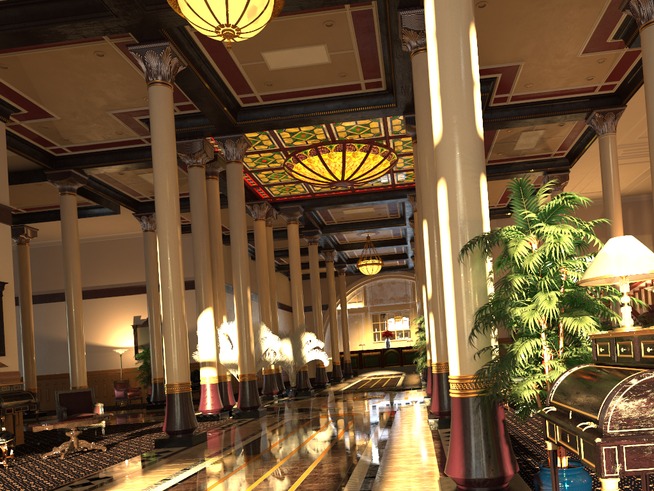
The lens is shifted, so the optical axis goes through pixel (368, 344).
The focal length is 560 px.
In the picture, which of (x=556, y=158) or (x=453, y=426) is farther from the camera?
(x=556, y=158)

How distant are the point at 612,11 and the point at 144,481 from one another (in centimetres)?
951

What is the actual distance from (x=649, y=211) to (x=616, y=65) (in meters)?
12.1

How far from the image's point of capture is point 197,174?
1168cm

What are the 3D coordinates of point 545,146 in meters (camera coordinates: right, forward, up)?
(4.54, 14.64, 5.21)

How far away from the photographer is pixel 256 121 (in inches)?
437

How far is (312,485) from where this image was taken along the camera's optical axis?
4.90 metres

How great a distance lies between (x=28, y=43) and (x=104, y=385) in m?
14.7

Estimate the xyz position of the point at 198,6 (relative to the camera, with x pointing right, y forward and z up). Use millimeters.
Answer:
(-1690, 5315, 3230)

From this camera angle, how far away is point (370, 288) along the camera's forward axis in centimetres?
3330

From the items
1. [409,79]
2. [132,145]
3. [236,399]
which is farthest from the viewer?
[236,399]

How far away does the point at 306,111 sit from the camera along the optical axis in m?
11.0

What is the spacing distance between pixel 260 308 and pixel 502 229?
13.6 metres

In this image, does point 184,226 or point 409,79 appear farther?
point 184,226

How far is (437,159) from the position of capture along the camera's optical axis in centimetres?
388

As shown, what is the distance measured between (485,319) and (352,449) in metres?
3.57

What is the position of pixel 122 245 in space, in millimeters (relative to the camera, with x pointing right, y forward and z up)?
(-9214, 20531, 3646)

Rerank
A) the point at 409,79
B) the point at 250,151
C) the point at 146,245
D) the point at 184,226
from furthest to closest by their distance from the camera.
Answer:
the point at 184,226 → the point at 146,245 → the point at 250,151 → the point at 409,79

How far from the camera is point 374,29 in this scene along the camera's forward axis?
28.7ft

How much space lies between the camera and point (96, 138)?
11900 mm

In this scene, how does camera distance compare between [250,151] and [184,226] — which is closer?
[250,151]

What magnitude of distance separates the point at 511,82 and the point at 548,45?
128 cm

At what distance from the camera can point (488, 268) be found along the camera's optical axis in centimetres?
380
